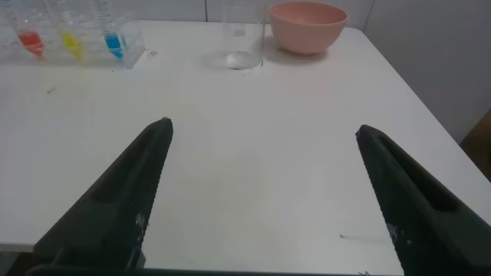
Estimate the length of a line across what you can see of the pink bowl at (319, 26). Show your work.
Actual size ≈ 12.4 cm
Opposite edges: (271, 27), (342, 27)
Apparent size = 342 - 271 = 71 px
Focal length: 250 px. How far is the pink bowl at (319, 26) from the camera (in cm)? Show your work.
Distance from the camera = focal length * actual size / apparent size = 250 * 12.4 / 71 = 43.7 cm
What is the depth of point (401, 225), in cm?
8.6
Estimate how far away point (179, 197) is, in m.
0.25
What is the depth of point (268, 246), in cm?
21.4
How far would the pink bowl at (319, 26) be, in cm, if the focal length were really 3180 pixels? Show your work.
Distance from the camera = focal length * actual size / apparent size = 3180 * 12.4 / 71 = 555.4 cm
